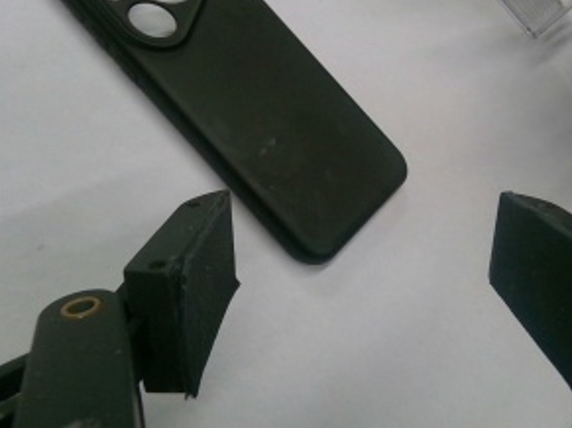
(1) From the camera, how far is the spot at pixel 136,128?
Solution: 16.1 cm
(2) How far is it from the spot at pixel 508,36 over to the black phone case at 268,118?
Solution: 23.9 cm
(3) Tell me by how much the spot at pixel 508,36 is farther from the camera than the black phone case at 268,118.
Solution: 13.3 cm
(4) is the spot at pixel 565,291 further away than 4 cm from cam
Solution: yes
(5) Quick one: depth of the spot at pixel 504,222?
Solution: 10.0 cm
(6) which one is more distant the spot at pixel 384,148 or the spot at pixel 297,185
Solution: the spot at pixel 384,148
